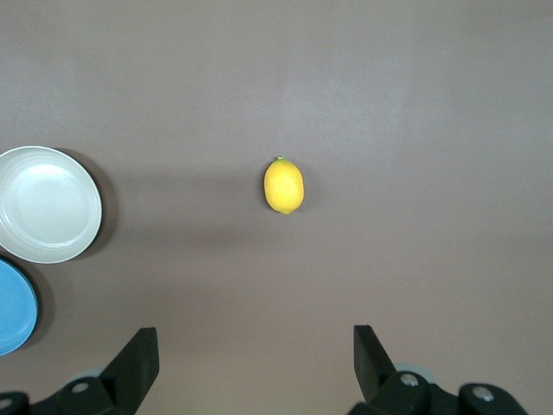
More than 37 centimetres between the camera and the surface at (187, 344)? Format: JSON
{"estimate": true}
